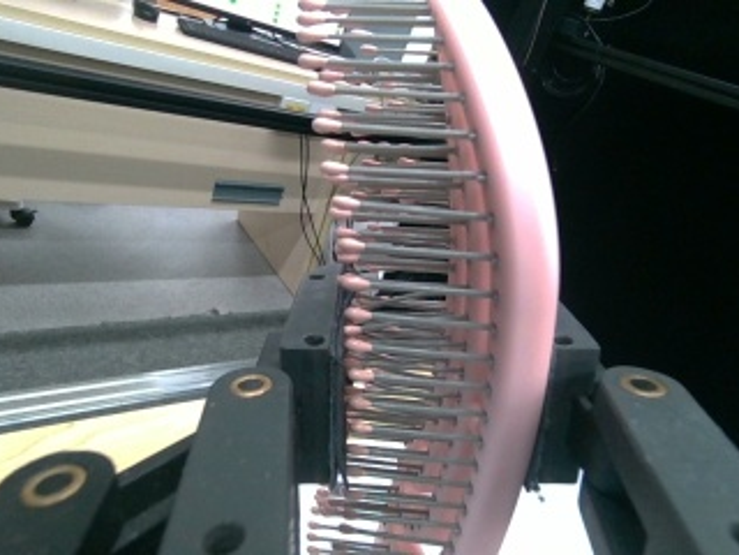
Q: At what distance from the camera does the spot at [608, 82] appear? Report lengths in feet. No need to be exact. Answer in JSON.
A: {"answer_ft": 4}
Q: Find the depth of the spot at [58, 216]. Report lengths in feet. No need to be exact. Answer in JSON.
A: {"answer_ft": 6}
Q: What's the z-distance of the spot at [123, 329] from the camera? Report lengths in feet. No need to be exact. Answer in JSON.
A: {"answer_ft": 5}
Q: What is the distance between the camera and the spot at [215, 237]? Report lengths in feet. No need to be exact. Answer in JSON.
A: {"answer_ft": 7}
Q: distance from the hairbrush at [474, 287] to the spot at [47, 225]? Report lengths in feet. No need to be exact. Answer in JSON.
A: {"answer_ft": 6}
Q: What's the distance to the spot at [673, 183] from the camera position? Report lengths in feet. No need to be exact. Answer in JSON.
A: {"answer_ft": 4}
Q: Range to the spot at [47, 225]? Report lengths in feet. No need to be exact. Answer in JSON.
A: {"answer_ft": 6}
